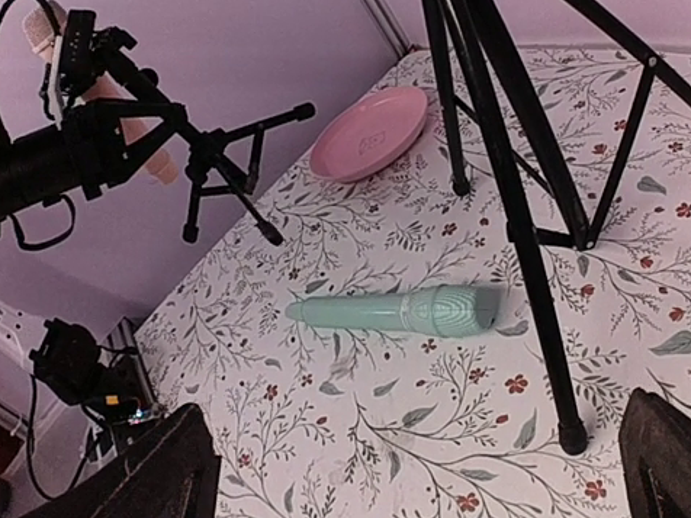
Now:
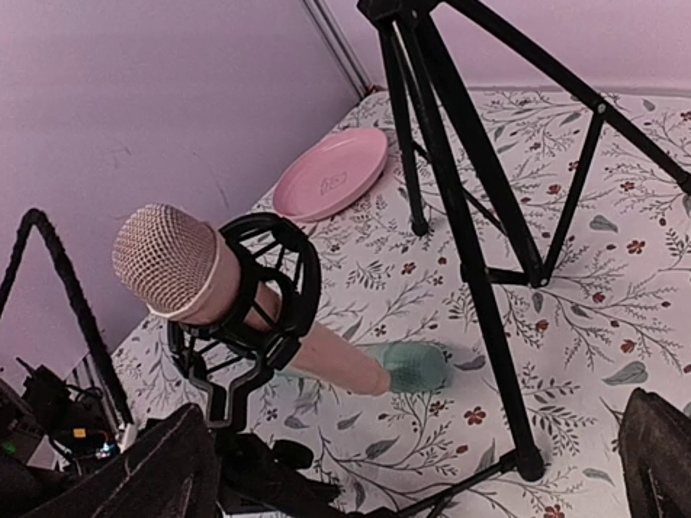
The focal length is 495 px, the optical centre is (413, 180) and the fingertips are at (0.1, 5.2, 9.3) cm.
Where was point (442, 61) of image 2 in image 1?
[485, 8]
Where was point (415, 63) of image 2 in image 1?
[458, 8]
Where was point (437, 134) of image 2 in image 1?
[482, 83]
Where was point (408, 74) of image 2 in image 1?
[450, 20]
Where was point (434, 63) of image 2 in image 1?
[478, 9]
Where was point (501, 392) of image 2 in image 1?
[546, 359]
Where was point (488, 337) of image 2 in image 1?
[534, 301]
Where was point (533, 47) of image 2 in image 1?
out of view
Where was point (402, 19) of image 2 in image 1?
out of view
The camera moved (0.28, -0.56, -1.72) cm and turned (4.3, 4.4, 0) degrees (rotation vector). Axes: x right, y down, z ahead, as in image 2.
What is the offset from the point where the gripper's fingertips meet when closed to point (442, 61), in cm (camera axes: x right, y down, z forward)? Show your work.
In image 1: (485, 8)
Lens distortion: too large to triangulate
Estimated depth ~ 26.4 cm
Right of the camera ~ 1.6 cm
Down from the camera ~ -6.5 cm
Offset = (right, down, depth) - fingertips = (1.6, -6.5, 26.4) - (0.1, 5.2, 9.3) = (1.5, -11.7, 17.1) cm
Between the fingers? no
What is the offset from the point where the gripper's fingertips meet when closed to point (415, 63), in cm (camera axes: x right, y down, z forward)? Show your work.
In image 1: (458, 8)
Lens distortion: too large to triangulate
Estimated depth ~ 26.2 cm
Right of the camera = (x - centre x) * depth / focal length = (415 - 413) * 26.2 / 495 = 0.1 cm
Down from the camera = (y - centre y) * depth / focal length = (63 - 180) * 26.2 / 495 = -6.2 cm
Offset = (right, down, depth) - fingertips = (0.1, -6.2, 26.2) - (0.1, 5.2, 9.3) = (0.0, -11.4, 16.9) cm
Between the fingers? no
